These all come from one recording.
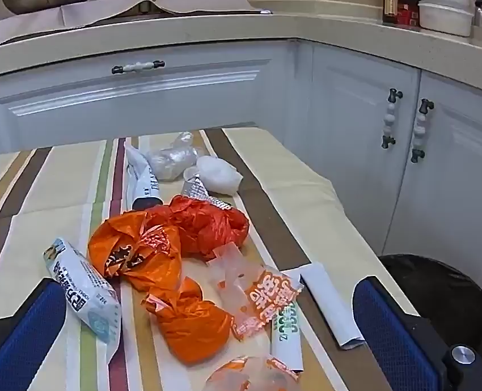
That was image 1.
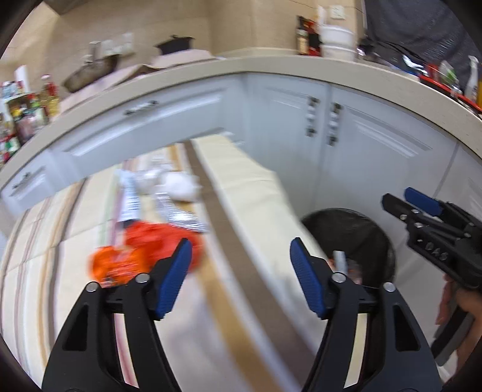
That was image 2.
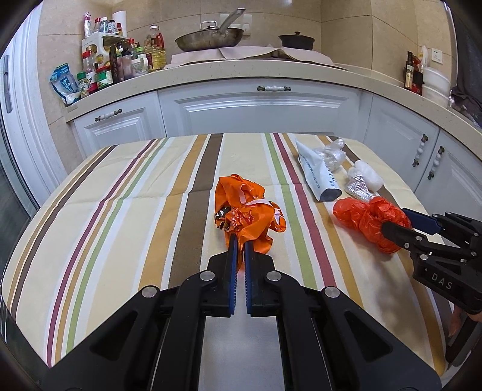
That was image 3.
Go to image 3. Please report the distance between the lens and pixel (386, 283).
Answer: roughly 5 inches
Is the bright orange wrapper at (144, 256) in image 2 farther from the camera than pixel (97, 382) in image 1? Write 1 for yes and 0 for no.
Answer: 0
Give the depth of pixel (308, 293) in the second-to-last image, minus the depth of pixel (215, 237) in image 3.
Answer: -5 inches
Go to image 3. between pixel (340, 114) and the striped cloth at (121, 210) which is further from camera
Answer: pixel (340, 114)
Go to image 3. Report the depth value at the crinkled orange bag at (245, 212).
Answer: roughly 5 inches
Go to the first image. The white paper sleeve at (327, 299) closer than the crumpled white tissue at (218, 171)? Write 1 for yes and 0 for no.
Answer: 1
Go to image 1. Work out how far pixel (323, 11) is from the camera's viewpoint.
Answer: roughly 35 inches
